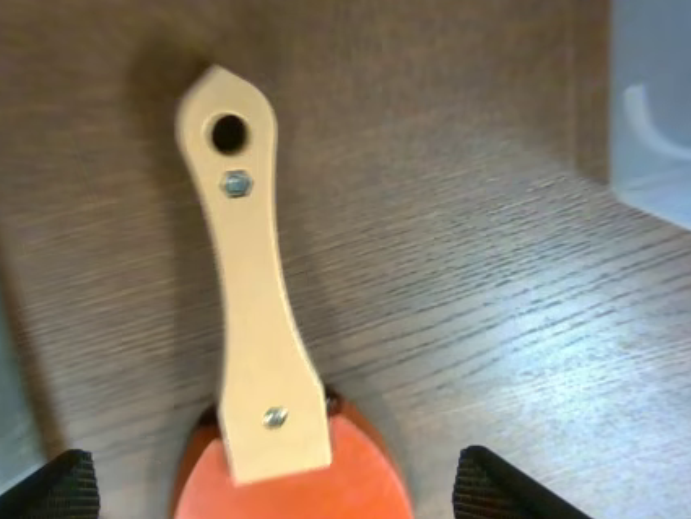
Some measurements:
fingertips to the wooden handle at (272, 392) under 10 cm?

Yes.

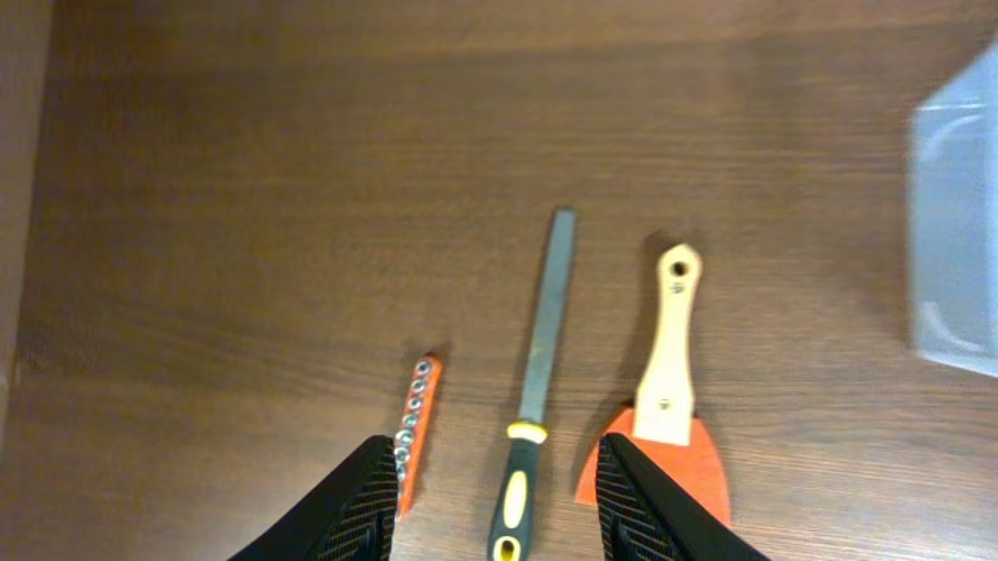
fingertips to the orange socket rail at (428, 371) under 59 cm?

Yes.

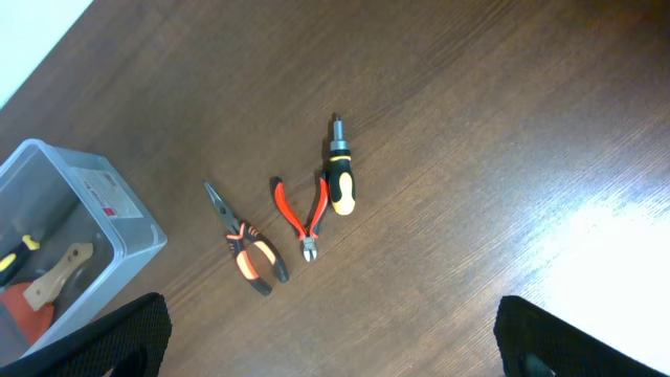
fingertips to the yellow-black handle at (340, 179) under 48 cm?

Yes.

